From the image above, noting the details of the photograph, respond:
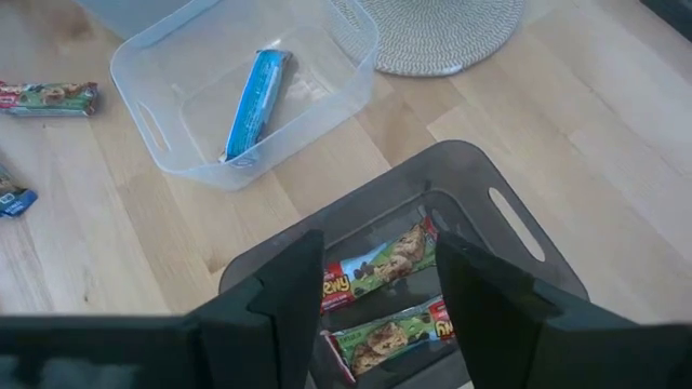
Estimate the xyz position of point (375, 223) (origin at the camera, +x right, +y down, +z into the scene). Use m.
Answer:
(0.027, 0.026, 0.303)

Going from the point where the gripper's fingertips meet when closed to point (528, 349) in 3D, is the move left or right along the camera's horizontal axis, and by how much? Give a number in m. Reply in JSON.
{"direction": "right", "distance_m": 0.021}

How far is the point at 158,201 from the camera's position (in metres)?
0.34

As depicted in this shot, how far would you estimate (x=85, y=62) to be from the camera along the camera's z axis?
0.40m

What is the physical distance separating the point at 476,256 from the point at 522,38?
1.117 feet

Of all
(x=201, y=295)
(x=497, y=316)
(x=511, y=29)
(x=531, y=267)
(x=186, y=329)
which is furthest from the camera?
(x=511, y=29)

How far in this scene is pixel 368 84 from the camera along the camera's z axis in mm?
317

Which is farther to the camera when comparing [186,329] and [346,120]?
[346,120]

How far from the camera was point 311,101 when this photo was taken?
1.148ft

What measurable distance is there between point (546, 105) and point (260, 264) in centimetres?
29.0

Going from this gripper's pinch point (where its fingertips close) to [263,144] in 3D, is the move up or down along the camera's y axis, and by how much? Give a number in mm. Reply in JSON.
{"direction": "up", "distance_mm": 57}

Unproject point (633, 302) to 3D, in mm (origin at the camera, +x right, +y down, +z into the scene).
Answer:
(228, 86, 273)

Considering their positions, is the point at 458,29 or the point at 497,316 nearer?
the point at 497,316

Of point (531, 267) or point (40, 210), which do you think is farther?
point (40, 210)

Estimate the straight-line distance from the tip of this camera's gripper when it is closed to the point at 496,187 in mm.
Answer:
156

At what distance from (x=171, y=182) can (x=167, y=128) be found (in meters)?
0.05

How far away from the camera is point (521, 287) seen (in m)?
0.07

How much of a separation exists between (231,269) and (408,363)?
15.4 centimetres

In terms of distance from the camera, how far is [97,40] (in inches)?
15.92

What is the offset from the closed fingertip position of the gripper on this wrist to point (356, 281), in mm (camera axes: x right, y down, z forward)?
(-1, 51, 165)

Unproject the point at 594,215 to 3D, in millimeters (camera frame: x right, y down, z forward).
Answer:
(211, 19, 292)

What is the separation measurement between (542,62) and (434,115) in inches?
4.64

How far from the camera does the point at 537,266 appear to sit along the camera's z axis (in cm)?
23.3

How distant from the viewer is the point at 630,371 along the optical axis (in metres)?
0.04

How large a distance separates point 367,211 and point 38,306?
1.048 feet

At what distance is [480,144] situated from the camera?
0.32 m

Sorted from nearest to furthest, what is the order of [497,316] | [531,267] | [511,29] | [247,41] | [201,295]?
[497,316] < [531,267] < [201,295] < [511,29] < [247,41]
